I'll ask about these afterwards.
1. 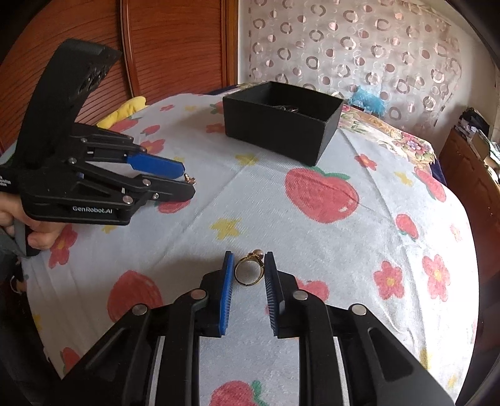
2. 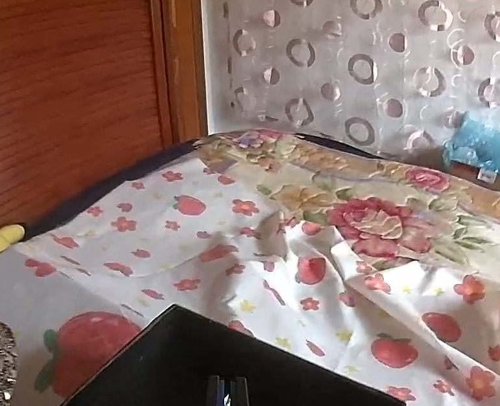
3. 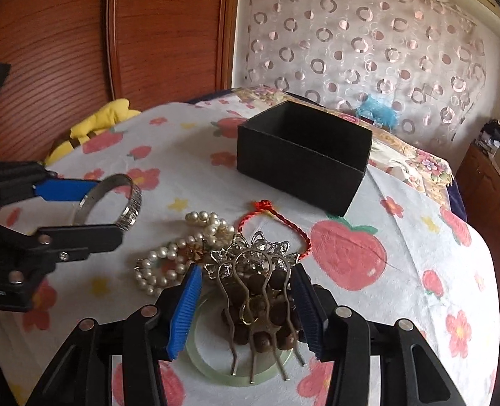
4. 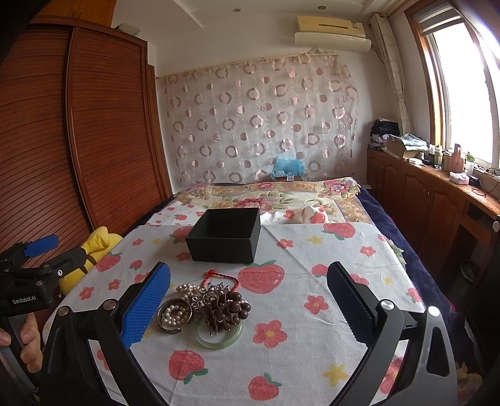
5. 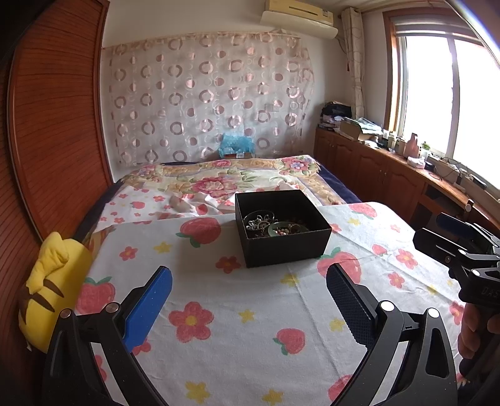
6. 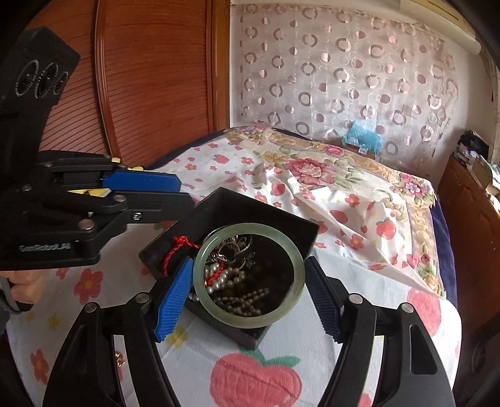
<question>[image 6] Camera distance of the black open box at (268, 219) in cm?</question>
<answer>20.8 cm</answer>
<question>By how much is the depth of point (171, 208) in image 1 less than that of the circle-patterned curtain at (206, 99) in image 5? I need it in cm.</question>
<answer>154.2 cm</answer>
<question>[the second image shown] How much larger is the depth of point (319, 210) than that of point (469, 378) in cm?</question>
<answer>51.3 cm</answer>
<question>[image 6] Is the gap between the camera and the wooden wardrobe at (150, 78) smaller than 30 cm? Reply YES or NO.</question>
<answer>NO</answer>
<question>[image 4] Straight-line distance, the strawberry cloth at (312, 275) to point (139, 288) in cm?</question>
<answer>28.6 cm</answer>
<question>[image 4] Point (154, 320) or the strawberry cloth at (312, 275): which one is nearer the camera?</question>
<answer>Point (154, 320)</answer>
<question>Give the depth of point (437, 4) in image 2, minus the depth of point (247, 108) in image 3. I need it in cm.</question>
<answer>42.7 cm</answer>
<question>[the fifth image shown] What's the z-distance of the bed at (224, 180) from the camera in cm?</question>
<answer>118.4 cm</answer>
